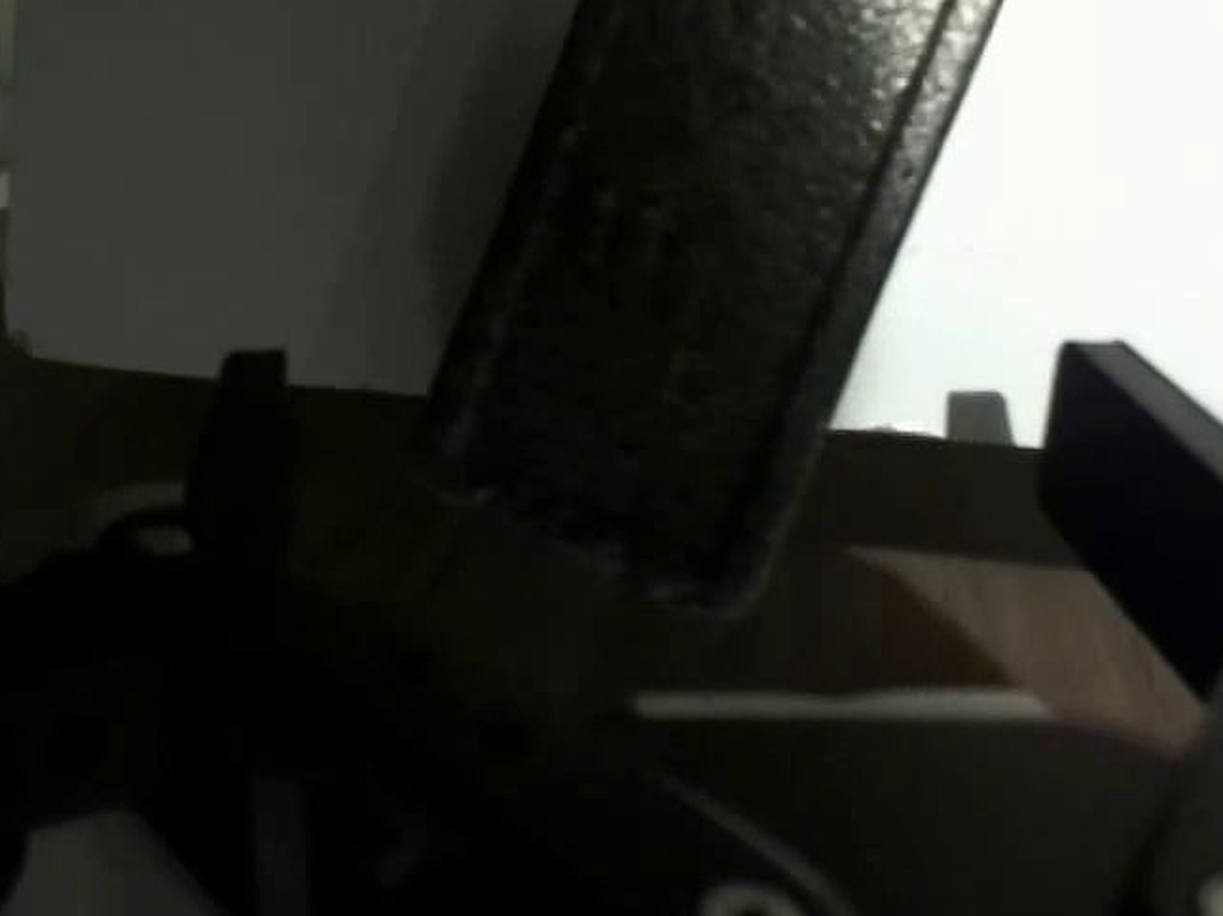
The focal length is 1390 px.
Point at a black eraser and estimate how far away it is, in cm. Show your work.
Position in the image: (768, 101)
Edges: (575, 17), (933, 163)
Size in the image = √((933 − 575)² + (163 − 17)²) = 387 px
Physical size ≈ 5.0 cm
Distance = focal length × physical size ÷ size in the image = 1390 × 5.0 ÷ 387 = 18.0 cm
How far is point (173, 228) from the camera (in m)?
0.237
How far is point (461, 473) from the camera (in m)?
0.194
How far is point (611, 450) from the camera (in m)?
0.188
